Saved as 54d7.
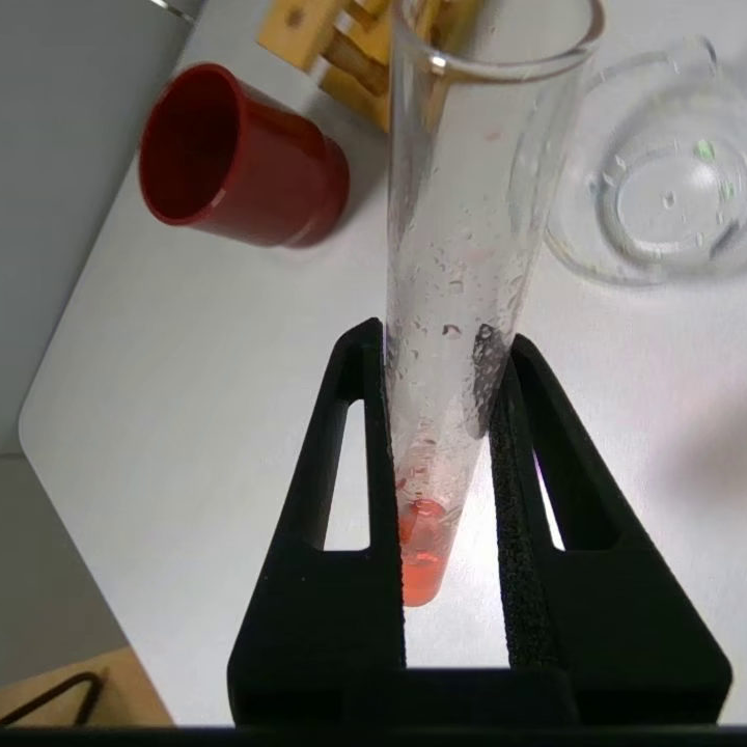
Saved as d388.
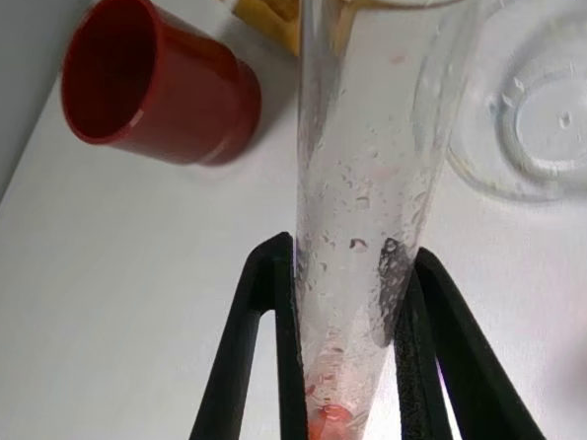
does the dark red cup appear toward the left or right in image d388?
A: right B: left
B: left
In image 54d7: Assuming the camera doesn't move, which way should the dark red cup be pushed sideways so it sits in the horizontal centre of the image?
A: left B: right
B: right
